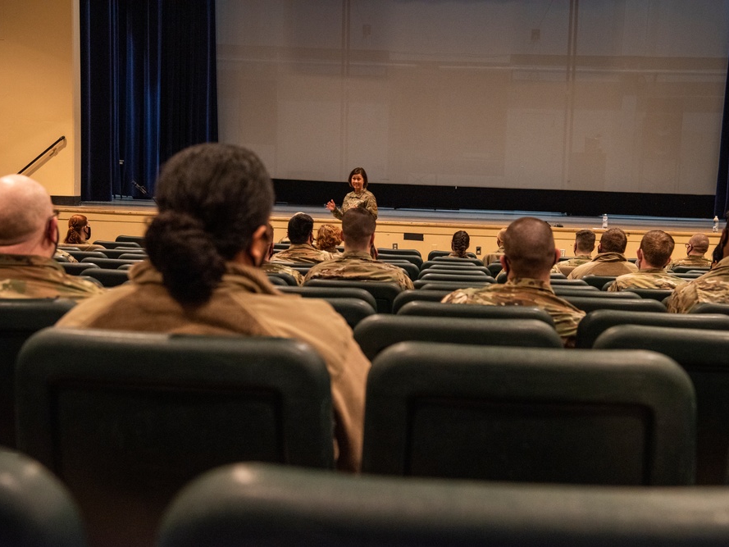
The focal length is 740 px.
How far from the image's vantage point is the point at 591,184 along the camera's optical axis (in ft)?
41.5

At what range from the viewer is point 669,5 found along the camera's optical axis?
40.1 ft

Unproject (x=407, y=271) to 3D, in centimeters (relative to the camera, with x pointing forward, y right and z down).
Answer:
(487, 29, -2)

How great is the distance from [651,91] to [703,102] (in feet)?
3.16

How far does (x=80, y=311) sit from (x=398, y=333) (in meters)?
0.60

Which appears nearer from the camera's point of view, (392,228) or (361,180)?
(361,180)

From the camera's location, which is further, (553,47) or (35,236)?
(553,47)

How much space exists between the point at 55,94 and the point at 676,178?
9967 millimetres

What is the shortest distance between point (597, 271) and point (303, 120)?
8.57 metres

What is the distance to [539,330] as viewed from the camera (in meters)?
1.38

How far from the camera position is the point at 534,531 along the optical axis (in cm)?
48

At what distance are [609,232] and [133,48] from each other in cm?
1014

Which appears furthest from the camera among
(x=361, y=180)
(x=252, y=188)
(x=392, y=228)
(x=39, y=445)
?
(x=392, y=228)

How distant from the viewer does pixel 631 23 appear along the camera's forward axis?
12.2 metres

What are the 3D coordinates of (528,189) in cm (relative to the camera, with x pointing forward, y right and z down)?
(1282, 287, -148)

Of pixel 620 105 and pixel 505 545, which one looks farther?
pixel 620 105

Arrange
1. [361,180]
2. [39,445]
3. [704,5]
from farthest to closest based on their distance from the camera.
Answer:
[704,5] > [361,180] > [39,445]

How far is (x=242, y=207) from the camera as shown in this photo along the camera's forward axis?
4.17ft

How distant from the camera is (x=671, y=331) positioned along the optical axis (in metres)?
1.40

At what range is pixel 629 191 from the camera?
12.6 meters

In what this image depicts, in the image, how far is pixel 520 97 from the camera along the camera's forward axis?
12.5 m

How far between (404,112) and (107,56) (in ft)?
15.9

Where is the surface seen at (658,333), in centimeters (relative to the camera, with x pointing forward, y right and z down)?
(139, 56, 11)
